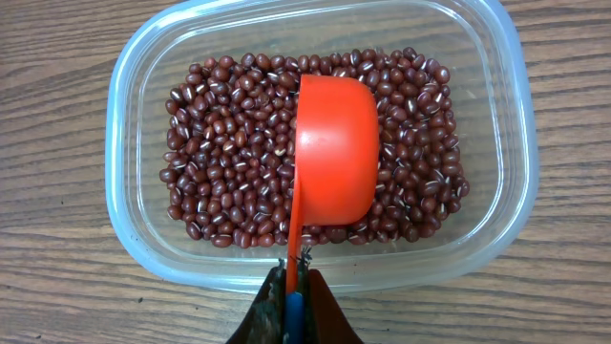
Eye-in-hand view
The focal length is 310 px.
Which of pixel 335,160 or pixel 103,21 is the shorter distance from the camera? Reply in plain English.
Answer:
Pixel 335,160.
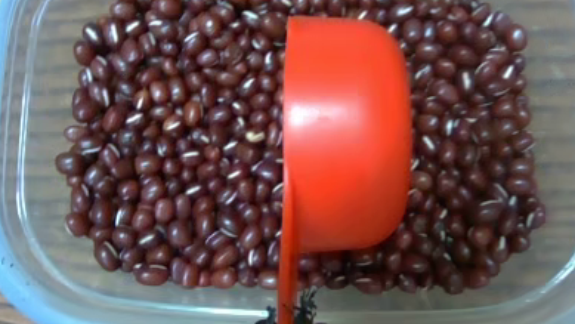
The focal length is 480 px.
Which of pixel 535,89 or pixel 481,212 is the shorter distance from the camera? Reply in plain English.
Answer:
Pixel 481,212.
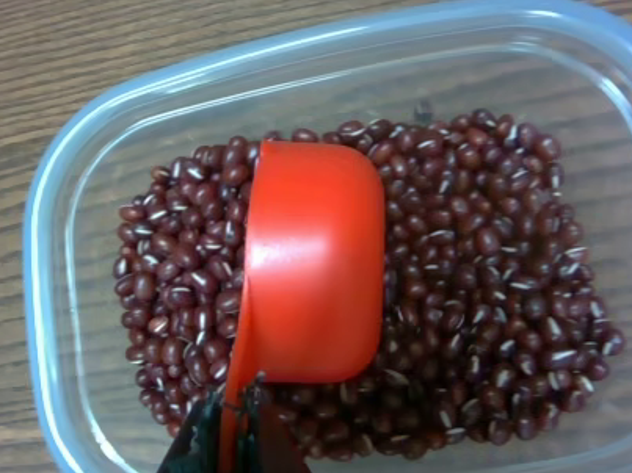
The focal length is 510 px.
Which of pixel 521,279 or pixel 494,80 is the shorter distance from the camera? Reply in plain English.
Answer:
Pixel 521,279.
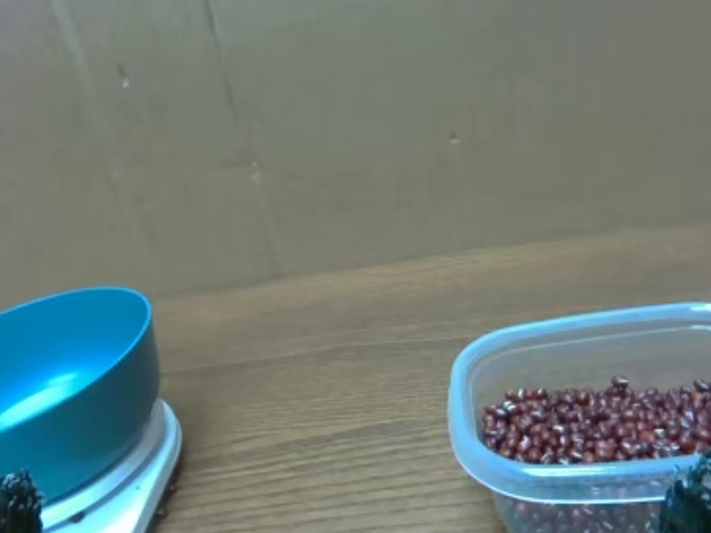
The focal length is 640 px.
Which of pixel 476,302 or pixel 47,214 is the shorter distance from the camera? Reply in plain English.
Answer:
Pixel 476,302.
